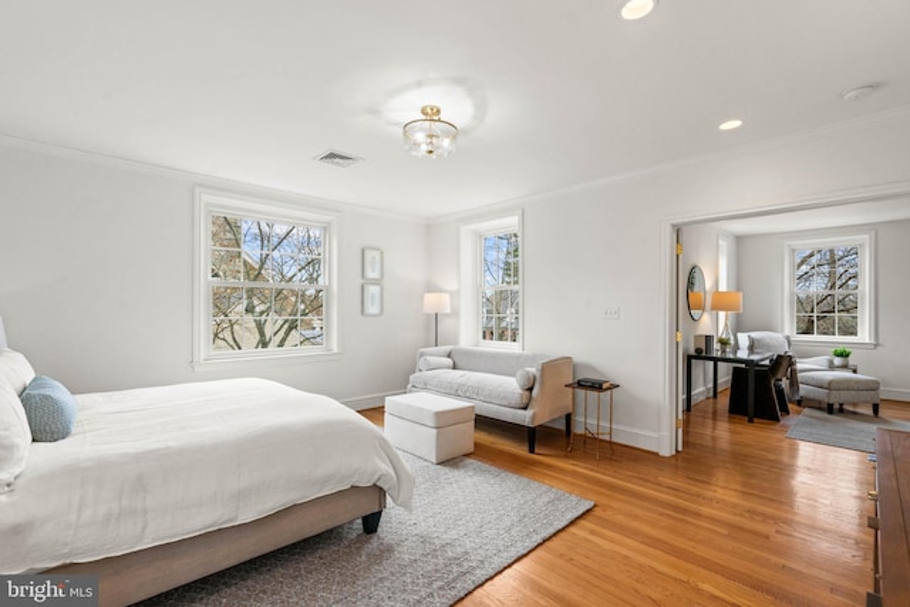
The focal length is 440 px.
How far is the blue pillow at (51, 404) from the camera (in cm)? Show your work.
Edge pixels: (44, 375), (44, 442)
True size: about 29.9 cm
Size in the image = 442 - 375 = 67 px
Depth = focal length * true size / size in the image = 440 * 29.9 / 67 = 196.4 cm
